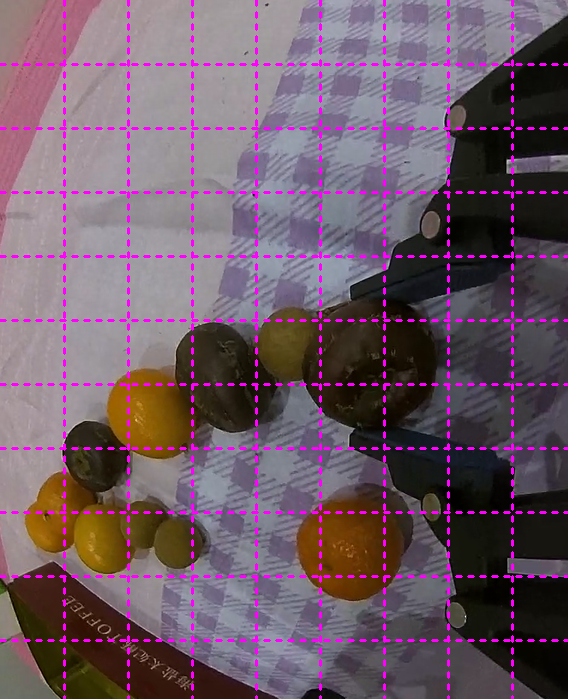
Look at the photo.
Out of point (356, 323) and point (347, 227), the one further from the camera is point (347, 227).
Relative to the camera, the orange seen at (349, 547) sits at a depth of 10.1 cm.
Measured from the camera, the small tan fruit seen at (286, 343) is 11.8 cm away.
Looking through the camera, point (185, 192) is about 15.4 cm away.
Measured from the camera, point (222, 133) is 14.7 cm away.
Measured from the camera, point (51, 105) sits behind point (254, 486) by 6.9 cm.
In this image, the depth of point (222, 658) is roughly 15.9 cm.
